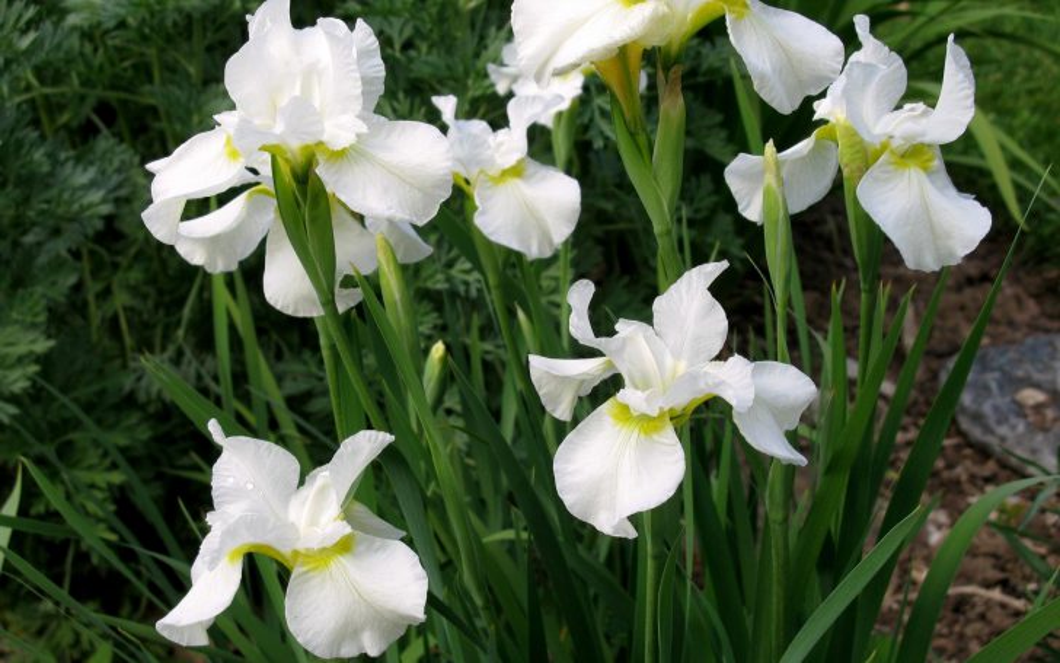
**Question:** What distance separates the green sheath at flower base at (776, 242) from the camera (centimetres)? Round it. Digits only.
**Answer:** 67

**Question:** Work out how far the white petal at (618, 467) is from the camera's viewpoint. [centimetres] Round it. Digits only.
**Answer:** 62

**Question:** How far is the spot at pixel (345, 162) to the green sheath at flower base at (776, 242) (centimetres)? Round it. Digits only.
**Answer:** 14

